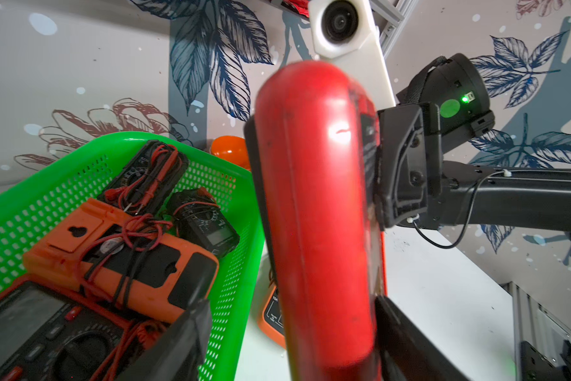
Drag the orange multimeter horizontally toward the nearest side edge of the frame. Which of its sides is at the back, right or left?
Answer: right
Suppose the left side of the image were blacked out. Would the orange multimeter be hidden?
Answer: yes
